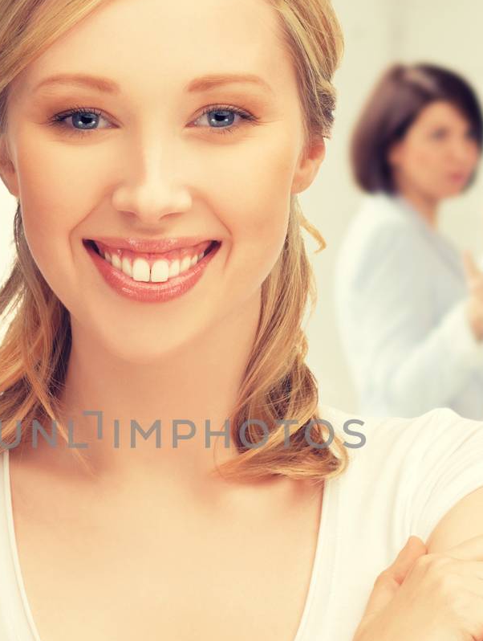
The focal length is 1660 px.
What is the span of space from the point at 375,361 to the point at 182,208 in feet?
8.78

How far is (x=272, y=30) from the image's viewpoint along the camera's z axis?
1119mm

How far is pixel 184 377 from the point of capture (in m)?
1.20

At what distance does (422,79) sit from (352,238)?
0.45 metres

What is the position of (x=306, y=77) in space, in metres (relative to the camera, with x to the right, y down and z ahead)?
(0.04, -0.17, 1.16)

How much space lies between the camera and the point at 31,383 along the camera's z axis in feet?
4.03

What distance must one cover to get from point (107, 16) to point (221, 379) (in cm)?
29

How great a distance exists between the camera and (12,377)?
4.07 feet

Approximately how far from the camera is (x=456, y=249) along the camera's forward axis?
13.1 feet

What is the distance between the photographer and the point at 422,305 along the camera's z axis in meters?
3.75

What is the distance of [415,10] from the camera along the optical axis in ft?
13.8

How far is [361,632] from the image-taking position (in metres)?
1.07

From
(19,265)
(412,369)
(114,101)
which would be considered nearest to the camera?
(114,101)

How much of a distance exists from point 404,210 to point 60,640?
9.10 ft

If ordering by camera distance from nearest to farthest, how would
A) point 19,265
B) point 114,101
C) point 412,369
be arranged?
point 114,101, point 19,265, point 412,369

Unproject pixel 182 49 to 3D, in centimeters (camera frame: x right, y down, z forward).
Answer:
(-4, -17, 106)

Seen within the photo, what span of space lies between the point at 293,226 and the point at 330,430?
6.4 inches

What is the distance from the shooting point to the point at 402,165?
3.91 meters

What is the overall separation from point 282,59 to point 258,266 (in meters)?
0.14

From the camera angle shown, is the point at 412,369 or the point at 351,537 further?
the point at 412,369

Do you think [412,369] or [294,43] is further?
[412,369]

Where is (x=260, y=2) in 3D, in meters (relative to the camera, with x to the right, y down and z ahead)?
(0.01, -0.21, 1.11)
